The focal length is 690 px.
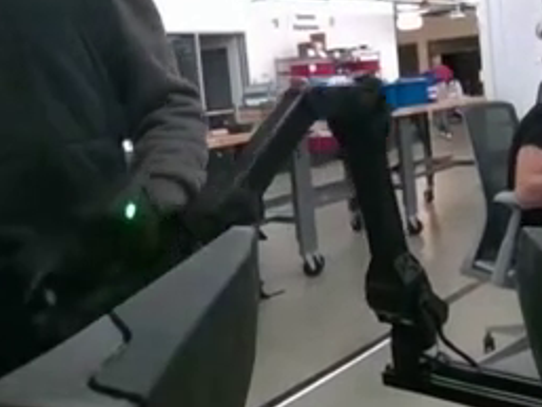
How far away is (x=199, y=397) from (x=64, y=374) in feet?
0.057

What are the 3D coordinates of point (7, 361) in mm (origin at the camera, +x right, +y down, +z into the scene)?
(-260, 155, 724)

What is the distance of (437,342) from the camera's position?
36.41 inches

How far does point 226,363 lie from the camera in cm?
8.9

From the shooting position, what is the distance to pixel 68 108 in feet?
2.450

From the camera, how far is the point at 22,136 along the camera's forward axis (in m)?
0.712

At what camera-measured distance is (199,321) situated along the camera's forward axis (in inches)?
3.03

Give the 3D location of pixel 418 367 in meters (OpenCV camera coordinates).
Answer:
(0.197, 0.216, 0.917)

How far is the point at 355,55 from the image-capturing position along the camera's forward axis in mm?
5316

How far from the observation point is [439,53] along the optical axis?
5.186 meters

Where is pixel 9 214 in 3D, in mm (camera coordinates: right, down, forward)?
(-258, 9, 712)

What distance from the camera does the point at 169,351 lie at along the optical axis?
7.0 cm

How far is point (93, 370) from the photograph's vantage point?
2.63 inches

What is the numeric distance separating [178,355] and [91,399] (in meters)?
0.011
